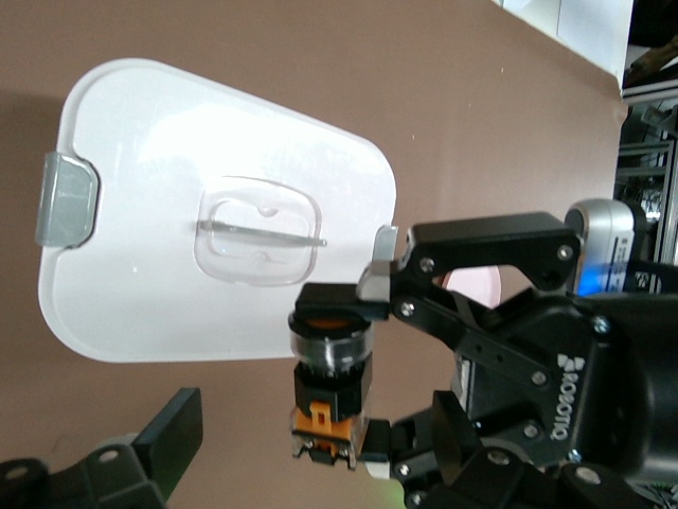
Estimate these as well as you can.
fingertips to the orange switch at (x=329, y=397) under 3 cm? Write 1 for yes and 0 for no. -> 1
